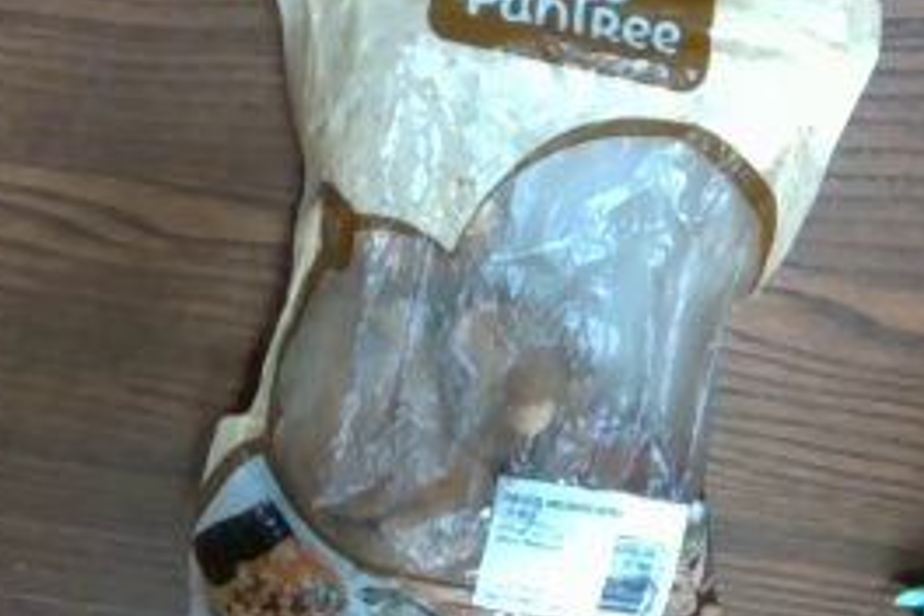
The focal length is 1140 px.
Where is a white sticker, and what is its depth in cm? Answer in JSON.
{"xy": [579, 558], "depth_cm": 28.9}
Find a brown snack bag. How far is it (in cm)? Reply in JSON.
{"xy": [579, 22], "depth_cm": 27.9}
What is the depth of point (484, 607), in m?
0.297
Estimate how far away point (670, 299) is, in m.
0.287
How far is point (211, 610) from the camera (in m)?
0.297
